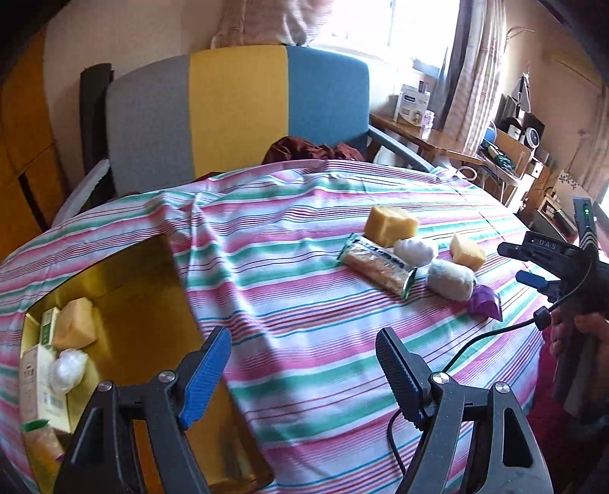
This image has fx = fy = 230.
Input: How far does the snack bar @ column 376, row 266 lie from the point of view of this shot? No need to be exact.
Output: 29 centimeters
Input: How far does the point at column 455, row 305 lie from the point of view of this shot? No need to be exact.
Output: 28 centimeters
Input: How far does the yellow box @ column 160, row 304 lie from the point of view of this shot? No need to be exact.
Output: 24 centimeters
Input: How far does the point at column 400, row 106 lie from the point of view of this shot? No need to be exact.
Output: 95 centimeters
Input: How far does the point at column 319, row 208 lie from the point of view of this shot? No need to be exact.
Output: 39 centimeters
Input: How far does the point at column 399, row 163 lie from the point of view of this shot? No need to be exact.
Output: 141 centimeters
